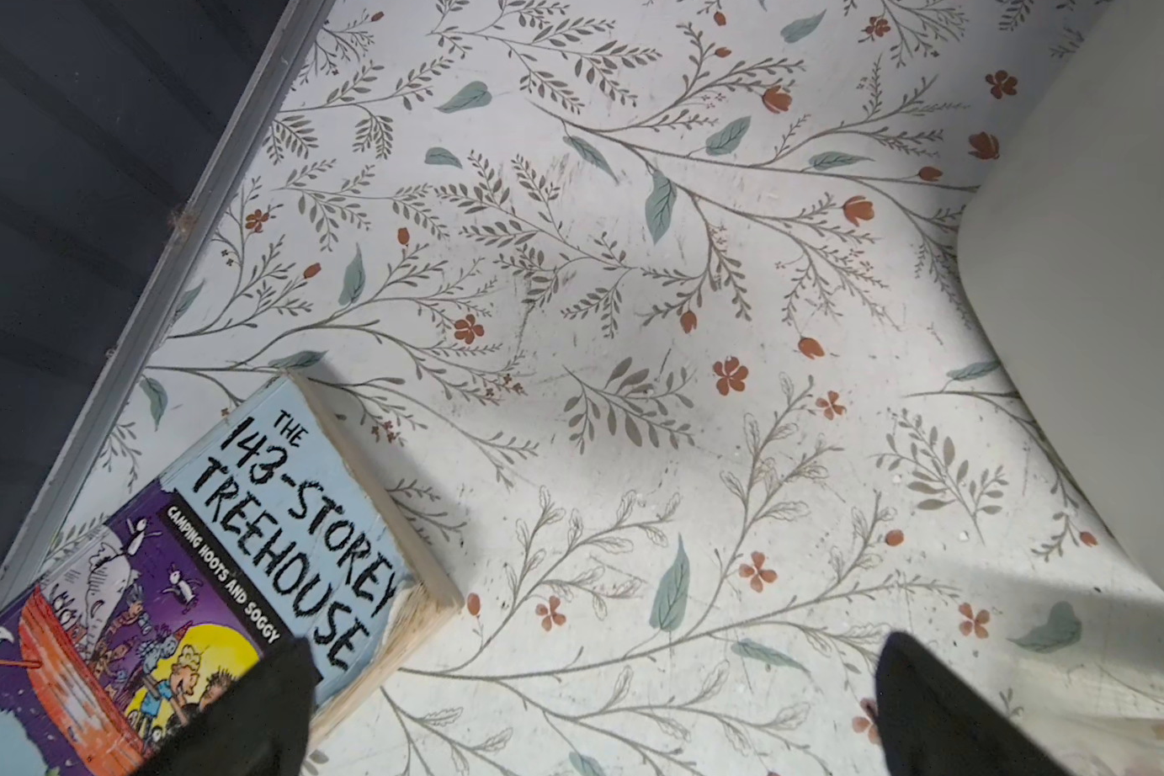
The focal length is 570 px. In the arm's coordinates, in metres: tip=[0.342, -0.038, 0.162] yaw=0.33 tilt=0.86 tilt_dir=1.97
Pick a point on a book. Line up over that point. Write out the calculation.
Book: pixel (263, 545)
Spot straight below the gripper: (616, 625)
Error right in the image ≈ -0.142 m
Error up in the image ≈ 0.031 m
Image right, in the arm's axes = (cos(yaw), sin(yaw)) = (cos(0.33), sin(0.33)) = (0.946, 0.324)
Image up, in the arm's axes = (-sin(yaw), cos(yaw)) = (-0.324, 0.946)
Move = error right * image right + error up * image up = -0.142 * (0.946, 0.324) + 0.031 * (-0.324, 0.946) = (-0.144, -0.017) m
New position = tip + move = (0.342, -0.038) + (-0.144, -0.017) = (0.198, -0.055) m
Length of the move = sqrt((-0.144)^2 + (-0.017)^2) = 0.145 m
Lined up to begin with (within 0.02 m)? 0.145 >= 0.02, so no
